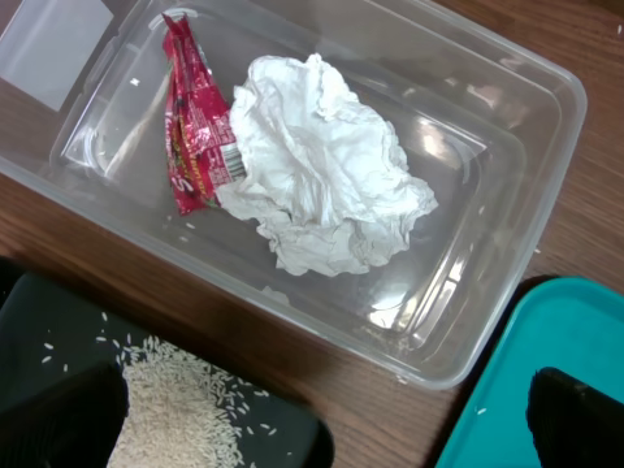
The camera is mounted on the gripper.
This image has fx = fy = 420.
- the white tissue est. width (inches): 4
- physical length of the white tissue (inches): 6
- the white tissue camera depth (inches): 11
